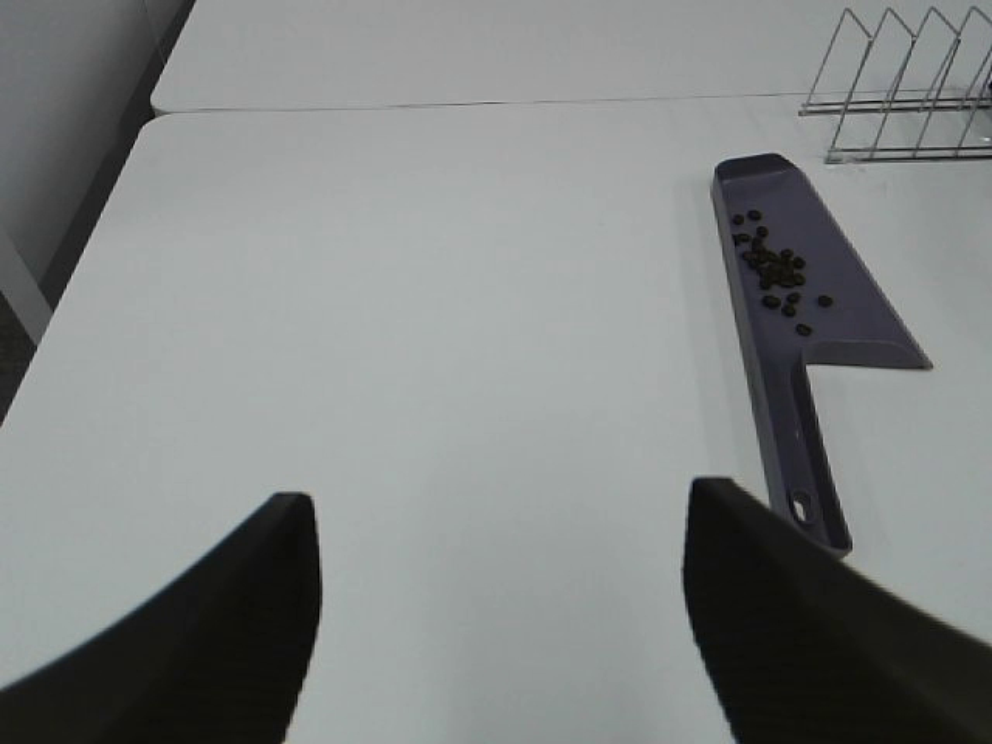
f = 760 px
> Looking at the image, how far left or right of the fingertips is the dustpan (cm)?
Right: 21.6 centimetres.
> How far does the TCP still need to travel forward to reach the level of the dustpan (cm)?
33.8 centimetres.
